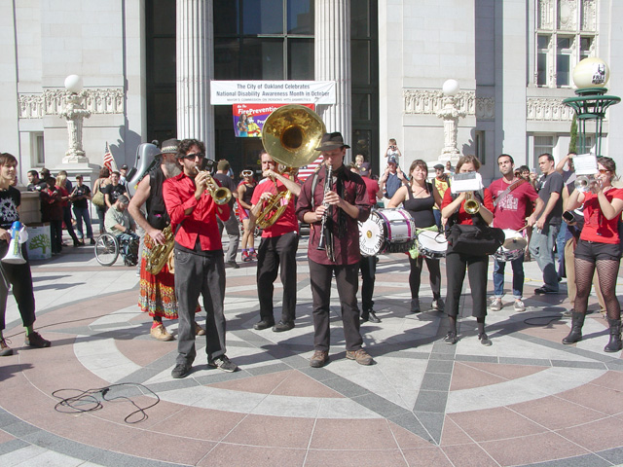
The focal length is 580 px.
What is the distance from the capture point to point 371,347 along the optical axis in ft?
20.4

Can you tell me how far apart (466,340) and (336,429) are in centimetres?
277

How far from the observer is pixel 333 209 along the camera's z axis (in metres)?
5.52

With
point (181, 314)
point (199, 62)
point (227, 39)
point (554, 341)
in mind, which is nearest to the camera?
point (181, 314)

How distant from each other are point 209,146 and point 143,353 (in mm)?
14539

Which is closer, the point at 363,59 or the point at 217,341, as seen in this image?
the point at 217,341

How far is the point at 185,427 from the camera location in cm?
426

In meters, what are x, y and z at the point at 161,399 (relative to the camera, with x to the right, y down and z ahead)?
(-1.24, 1.36, 4.79)

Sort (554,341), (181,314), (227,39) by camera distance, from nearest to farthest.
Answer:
(181,314) < (554,341) < (227,39)

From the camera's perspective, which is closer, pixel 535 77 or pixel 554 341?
pixel 554 341

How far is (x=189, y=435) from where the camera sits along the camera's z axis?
4.14 meters

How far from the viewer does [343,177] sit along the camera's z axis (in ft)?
18.7

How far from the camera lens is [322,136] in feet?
19.1

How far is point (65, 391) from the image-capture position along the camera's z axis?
5.02 meters

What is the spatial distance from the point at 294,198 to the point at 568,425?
158 inches

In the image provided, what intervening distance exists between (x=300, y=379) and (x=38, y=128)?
19.6 meters

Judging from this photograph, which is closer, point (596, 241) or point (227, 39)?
point (596, 241)

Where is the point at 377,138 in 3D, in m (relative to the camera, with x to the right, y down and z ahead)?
(2.69, -3.88, 23.84)

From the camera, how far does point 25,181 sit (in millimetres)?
22203

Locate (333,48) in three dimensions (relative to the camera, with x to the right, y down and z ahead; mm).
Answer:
(765, -6474, 20344)

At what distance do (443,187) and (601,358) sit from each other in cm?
360

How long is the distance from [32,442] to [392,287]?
6.44 m

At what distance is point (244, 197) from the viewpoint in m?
12.5
